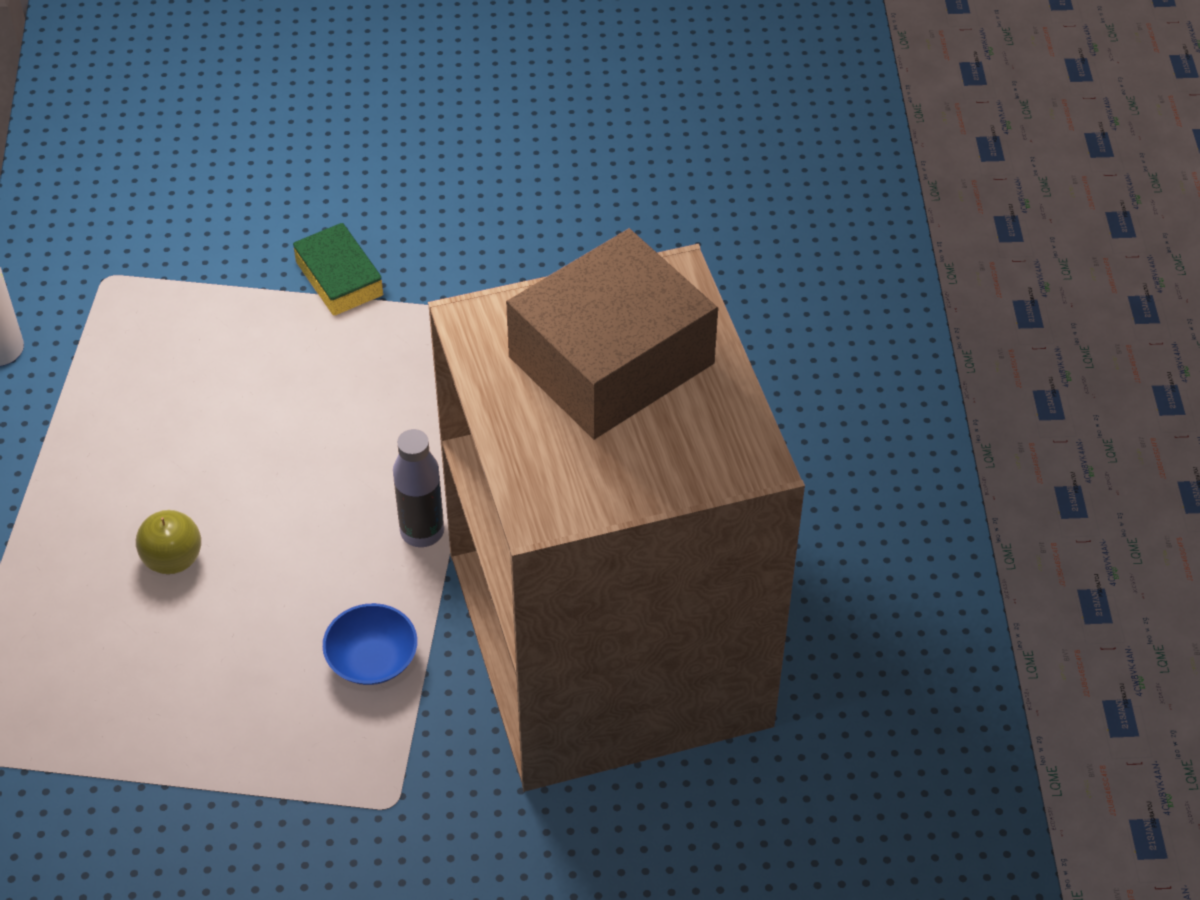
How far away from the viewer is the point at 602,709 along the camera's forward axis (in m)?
1.962

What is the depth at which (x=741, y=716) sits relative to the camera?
2.045 meters

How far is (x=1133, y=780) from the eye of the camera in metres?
2.815

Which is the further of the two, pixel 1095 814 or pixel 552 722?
pixel 1095 814

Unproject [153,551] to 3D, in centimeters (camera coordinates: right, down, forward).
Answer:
(-43.4, 9.9, 214.2)

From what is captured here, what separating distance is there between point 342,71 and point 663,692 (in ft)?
3.306

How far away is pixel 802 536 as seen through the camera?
7.266ft

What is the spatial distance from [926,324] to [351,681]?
75.3cm

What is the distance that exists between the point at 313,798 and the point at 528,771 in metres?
0.202

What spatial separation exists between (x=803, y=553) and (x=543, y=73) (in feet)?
2.457

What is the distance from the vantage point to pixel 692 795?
2.035 m

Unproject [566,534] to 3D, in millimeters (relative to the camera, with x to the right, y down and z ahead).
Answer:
(-27, 67, 1750)

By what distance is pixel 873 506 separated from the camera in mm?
2238

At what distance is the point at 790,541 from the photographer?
1838 mm

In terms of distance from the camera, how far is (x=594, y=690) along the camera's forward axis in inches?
76.07

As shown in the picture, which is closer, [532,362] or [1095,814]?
[532,362]

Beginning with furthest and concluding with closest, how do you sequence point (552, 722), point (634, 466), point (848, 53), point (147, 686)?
point (848, 53), point (147, 686), point (552, 722), point (634, 466)
